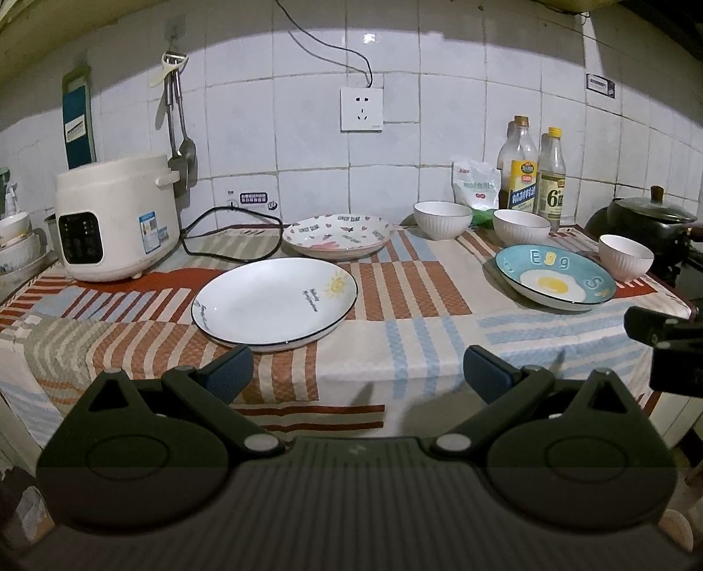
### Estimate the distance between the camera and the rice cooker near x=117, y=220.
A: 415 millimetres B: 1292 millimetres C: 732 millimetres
A

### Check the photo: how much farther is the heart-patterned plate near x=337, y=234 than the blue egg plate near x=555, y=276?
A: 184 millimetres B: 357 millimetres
A

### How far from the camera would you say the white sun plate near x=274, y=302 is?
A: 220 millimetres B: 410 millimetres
B

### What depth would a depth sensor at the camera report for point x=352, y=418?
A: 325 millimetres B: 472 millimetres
A

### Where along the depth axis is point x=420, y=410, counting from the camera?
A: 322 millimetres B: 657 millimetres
A

